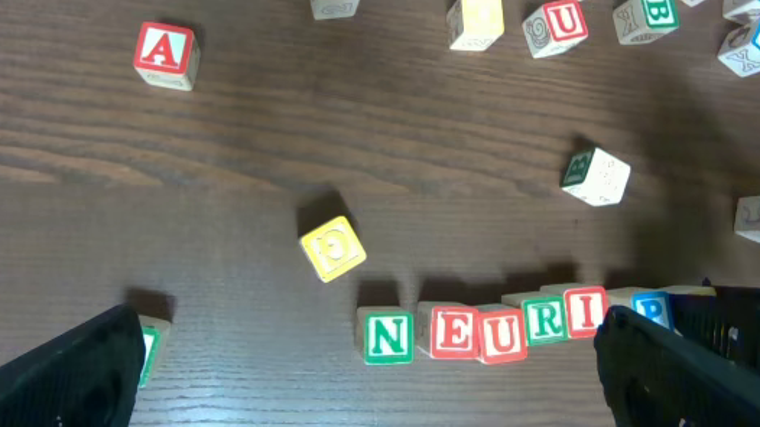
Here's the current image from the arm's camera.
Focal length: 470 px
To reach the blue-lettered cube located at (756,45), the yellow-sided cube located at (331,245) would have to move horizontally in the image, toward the right.
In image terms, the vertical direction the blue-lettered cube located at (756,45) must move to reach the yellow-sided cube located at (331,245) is down.
